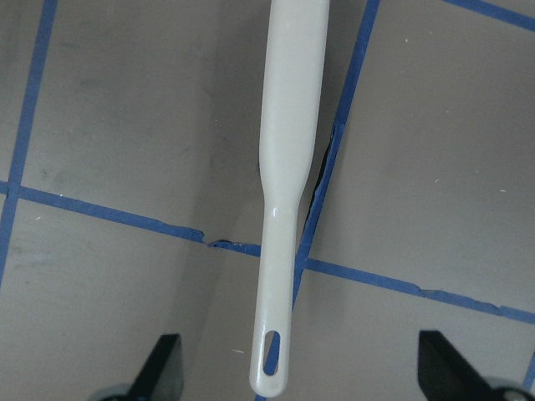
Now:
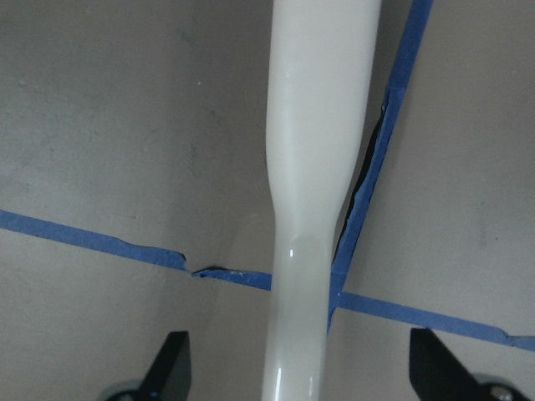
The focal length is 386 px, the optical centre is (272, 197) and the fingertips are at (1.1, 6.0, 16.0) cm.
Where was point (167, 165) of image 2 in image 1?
[194, 172]
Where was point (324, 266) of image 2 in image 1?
[293, 229]
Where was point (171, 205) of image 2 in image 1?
[195, 199]
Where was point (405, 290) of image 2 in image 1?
[349, 257]
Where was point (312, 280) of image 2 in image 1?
[285, 239]
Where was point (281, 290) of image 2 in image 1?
[266, 247]
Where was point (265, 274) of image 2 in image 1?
[256, 245]
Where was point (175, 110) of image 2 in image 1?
[200, 137]
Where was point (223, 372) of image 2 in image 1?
[227, 315]
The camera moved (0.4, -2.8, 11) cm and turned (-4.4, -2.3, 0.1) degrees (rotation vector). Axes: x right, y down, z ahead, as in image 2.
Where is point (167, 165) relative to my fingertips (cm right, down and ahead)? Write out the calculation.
Same point in image 1: (194, 172)
Lens distortion: small
With the camera's turn undone = (194, 172) rotated by (4.4, 2.3, -0.1) degrees = (209, 142)
Shift in x = 209 - 167 = 42 px
Pixels from centre = 209 - 272 = -63 px
Depth = (focal length × move right - pixels from centre × move ahead) / shift = (386 × 0.4 - (-63) × 11) / 42 = (154.4 - (-693)) / 42 = 847.4 / 42 = 20.2 cm
Right of the camera = (x - centre x) × depth / focal length = (167 - 272) × 20.2 / 386 = -5.5 cm
Down from the camera = (y - centre y) × depth / focal length = (165 - 197) × 20.2 / 386 = -1.7 cm
From the fingertips = (right, down, depth) - fingertips = (-5.5, -1.7, 20.2) - (1.1, 6.0, 16.0) = (-6.6, -7.7, 4.2) cm
Between the fingers? no
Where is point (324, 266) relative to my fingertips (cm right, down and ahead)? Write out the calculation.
Same point in image 1: (293, 229)
Lens distortion: small
With the camera's turn undone = (293, 229) rotated by (4.4, 2.3, -0.1) degrees = (309, 199)
Shift in y = 199 - 266 = -67 px
Pixels from centre = 199 - 197 = 2 px
Depth = (focal length × move down - pixels from centre × move ahead) / shift = (386 × (-2.8) - 2 × 11) / (-67) = (-1080.8 - 22) / (-67) = -1102.8 / (-67) = 16.5 cm
Right of the camera = (x - centre x) × depth / focal length = (324 - 272) × 16.5 / 386 = 2.2 cm
Down from the camera = (y - centre y) × depth / focal length = (266 - 197) × 16.5 / 386 = 2.9 cm
From the fingertips = (right, down, depth) - fingertips = (2.2, 2.9, 16.5) - (1.1, 6.0, 16.0) = (1.1, -3.1, 0.5) cm
Between the fingers? no
